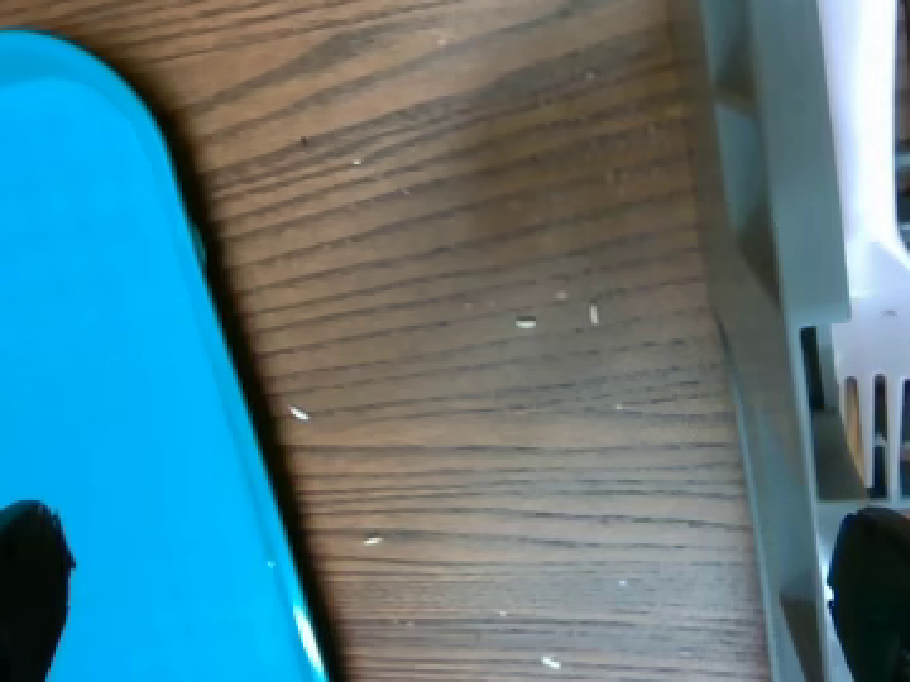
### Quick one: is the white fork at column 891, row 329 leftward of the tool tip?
No

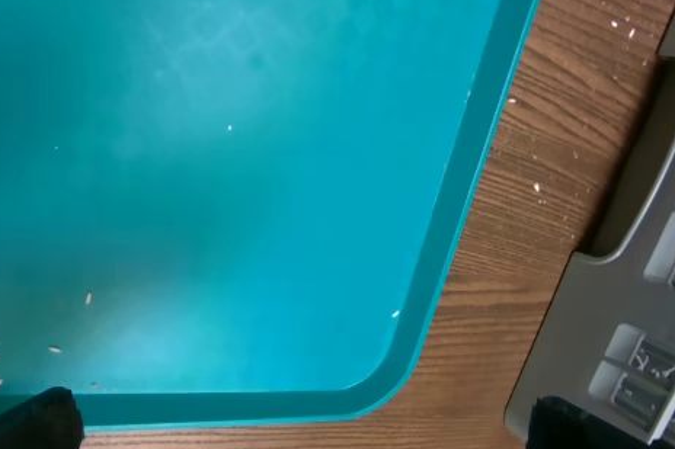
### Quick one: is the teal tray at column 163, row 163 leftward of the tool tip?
Yes

